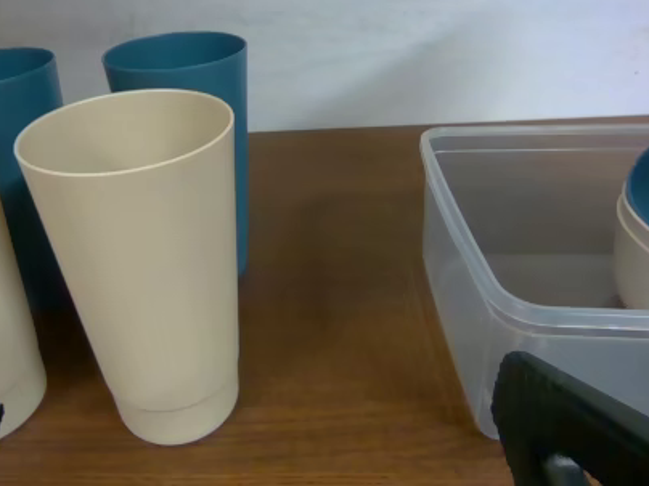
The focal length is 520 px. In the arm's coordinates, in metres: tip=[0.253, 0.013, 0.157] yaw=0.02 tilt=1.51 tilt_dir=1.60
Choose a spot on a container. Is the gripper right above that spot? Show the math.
Container: pixel (526, 182)
Where the gripper would land: below the picture
Offset right in the picture ≈ 0.186 m
Offset up in the picture ≈ 0.255 m
Picture right, in the arm's axes = (cos(yaw), sin(yaw)) = (cos(0.02), sin(0.02)) = (1.000, 0.020)
Picture up, in the arm's axes = (-sin(yaw), cos(yaw)) = (-0.020, 1.000)
Move = offset right × picture right + offset up × picture up = 0.186 × (1.000, 0.020) + 0.255 × (-0.020, 1.000) = (0.181, 0.259) m
New position = tip + move = (0.253, 0.013) + (0.181, 0.259) = (0.434, 0.272) m
Length of the move = √(0.181² + 0.259²) = 0.316 m
Lined up (within 0.02 m)? 0.316 ≥ 0.02, so no
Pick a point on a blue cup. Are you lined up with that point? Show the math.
Blue cup: pixel (211, 66)
Where the gripper would land: below the picture
Offset right in the picture ≈ -0.022 m
Offset up in the picture ≈ 0.219 m
Picture right, in the arm's axes = (cos(yaw), sin(yaw)) = (cos(0.02), sin(0.02)) = (1.000, 0.020)
Picture up, in the arm's axes = (-sin(yaw), cos(yaw)) = (-0.020, 1.000)
Move = offset right × picture right + offset up × picture up = -0.022 × (1.000, 0.020) + 0.219 × (-0.020, 1.000) = (-0.026, 0.219) m
New position = tip + move = (0.253, 0.013) + (-0.026, 0.219) = (0.227, 0.232) m
Length of the move = √((-0.026)² + 0.219²) = 0.221 m
Lined up (within 0.02 m)? 0.221 ≥ 0.02, so no
